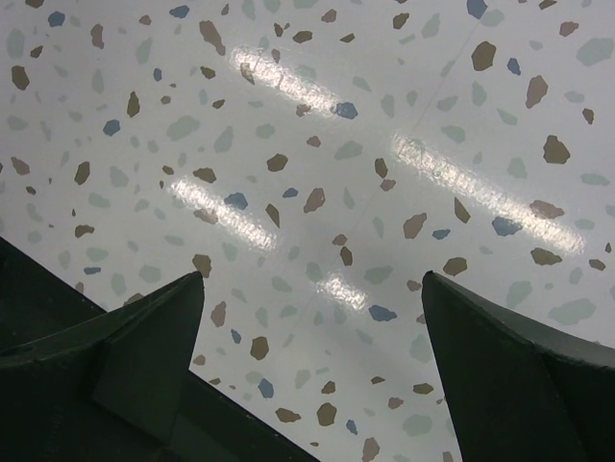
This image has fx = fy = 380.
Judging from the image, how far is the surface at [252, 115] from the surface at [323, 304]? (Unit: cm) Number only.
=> 15
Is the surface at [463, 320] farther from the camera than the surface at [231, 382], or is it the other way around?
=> surface at [231, 382]
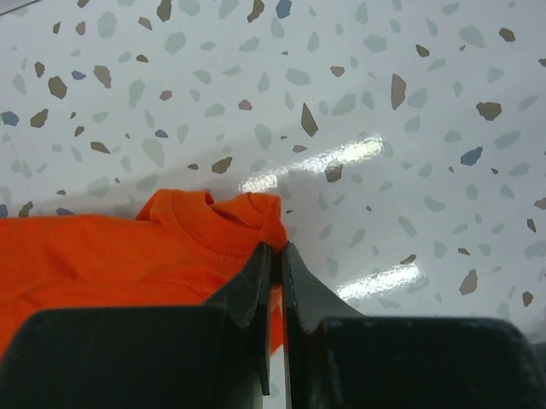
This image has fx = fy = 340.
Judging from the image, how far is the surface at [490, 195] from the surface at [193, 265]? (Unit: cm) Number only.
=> 24
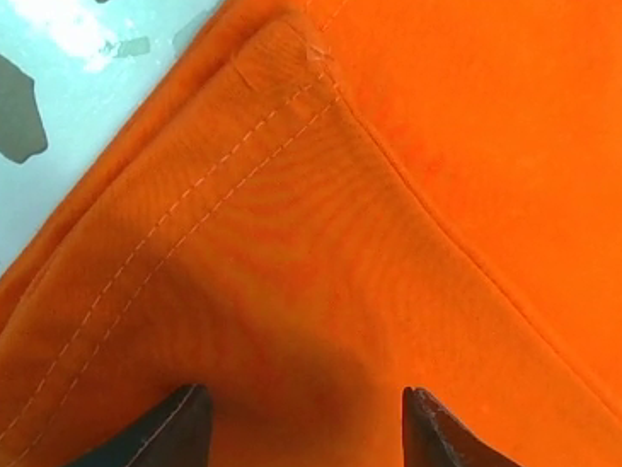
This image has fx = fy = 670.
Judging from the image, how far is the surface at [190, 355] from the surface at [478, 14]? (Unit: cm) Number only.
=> 11
